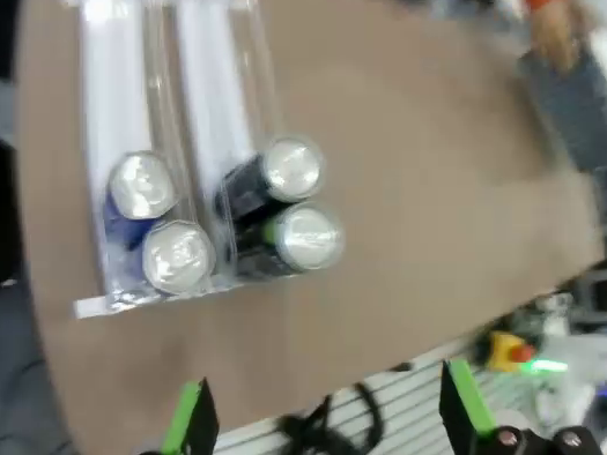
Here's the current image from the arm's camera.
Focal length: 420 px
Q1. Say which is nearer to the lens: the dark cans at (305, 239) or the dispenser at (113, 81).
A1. dark cans

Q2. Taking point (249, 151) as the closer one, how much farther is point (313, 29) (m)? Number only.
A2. 0.094

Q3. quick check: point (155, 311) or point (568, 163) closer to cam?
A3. point (155, 311)

